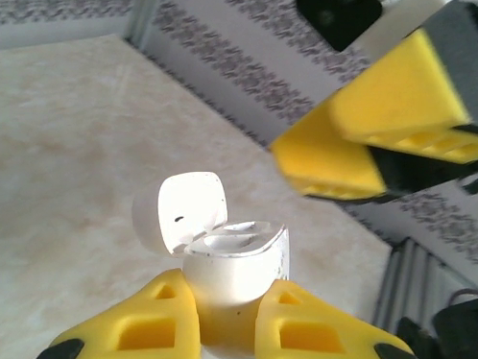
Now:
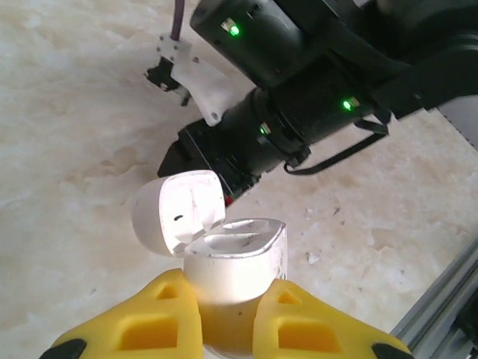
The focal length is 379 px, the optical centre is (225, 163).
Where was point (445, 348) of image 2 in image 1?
out of view
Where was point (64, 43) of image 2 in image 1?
out of view
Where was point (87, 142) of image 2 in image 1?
out of view
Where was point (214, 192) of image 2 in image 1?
moved
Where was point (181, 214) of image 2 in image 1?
moved
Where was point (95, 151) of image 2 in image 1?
out of view
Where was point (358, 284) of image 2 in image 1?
out of view
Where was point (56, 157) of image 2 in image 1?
out of view
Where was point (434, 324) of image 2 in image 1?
out of view
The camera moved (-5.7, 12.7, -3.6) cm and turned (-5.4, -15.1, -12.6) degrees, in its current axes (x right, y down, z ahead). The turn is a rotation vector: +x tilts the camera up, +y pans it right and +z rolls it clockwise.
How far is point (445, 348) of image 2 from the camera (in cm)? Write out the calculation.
Same point in image 1: out of view, so can't triangulate
Depth: about 39.5 cm
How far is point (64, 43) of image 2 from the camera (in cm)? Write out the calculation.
Same point in image 1: out of view, so can't triangulate
Depth: about 42.4 cm
